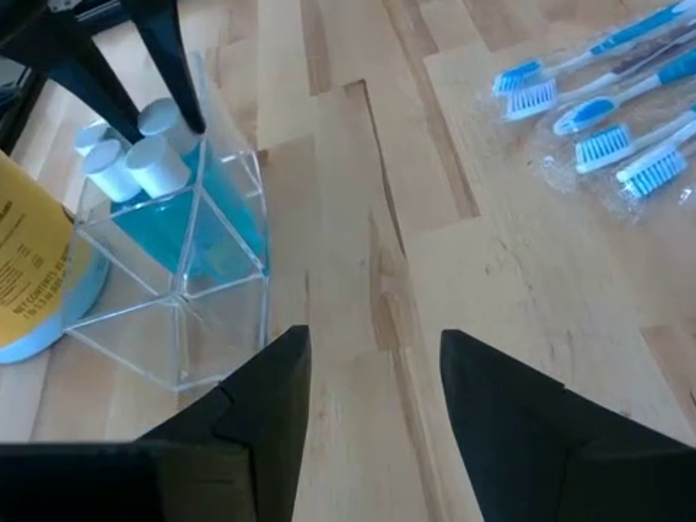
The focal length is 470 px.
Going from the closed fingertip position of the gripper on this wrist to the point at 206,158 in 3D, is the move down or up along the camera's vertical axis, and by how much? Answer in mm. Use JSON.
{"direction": "up", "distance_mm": 70}

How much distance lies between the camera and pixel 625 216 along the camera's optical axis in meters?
0.228

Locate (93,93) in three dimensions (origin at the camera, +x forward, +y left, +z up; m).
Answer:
(0.200, 0.111, 0.073)

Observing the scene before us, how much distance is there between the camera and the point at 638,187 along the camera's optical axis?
22.8cm

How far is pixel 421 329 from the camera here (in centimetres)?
22.6

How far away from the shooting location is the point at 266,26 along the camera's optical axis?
446 mm

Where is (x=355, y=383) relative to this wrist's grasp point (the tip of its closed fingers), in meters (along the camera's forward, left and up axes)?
(0.110, 0.003, -0.037)

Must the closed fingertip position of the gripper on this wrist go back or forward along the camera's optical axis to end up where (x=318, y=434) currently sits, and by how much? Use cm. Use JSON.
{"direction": "forward", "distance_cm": 10.1}

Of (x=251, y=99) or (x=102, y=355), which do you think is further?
(x=251, y=99)

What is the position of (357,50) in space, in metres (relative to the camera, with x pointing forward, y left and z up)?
(0.376, -0.007, 0.168)

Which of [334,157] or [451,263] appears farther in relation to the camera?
[334,157]

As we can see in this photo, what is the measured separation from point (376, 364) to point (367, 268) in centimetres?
5.5

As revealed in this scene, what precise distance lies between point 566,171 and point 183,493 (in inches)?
10.18

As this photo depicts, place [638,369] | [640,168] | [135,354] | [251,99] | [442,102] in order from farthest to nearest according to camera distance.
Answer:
[251,99] → [442,102] → [135,354] → [640,168] → [638,369]

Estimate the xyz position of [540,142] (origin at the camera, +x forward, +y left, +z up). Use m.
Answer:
(0.268, -0.108, 0.067)

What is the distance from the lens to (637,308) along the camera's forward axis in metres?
0.203

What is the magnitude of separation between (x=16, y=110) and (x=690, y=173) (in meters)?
0.586

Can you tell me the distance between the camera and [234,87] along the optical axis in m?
0.401

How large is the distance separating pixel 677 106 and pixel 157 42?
26.1 centimetres

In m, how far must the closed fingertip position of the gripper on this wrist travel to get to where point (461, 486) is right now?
0.108

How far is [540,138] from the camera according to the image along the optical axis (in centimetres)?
27.0

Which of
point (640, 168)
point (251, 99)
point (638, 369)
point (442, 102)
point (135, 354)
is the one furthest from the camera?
point (251, 99)

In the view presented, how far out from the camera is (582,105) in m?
0.261

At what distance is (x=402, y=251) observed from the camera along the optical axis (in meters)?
0.254

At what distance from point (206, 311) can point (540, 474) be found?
23.0 cm

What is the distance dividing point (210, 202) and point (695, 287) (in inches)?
8.63
